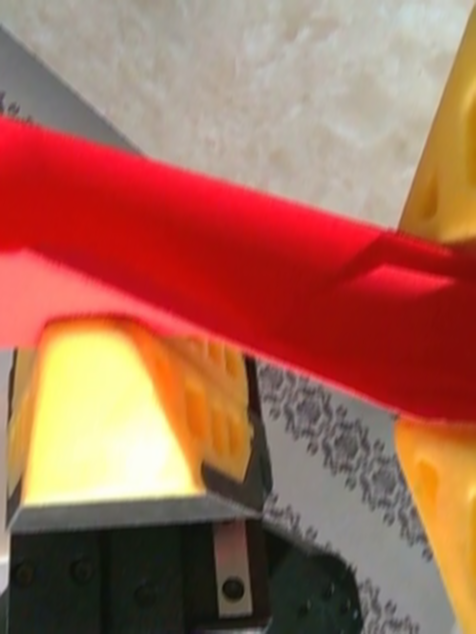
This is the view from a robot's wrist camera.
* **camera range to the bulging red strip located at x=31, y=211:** 7.1 cm
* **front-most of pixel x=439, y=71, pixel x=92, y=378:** pixel x=92, y=378
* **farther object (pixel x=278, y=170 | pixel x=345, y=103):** pixel x=278, y=170
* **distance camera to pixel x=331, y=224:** 7.5 cm
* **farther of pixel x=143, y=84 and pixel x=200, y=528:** pixel x=143, y=84
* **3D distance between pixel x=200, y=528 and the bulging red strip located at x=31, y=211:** 12.2 cm
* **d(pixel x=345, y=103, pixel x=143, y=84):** 23.8 cm
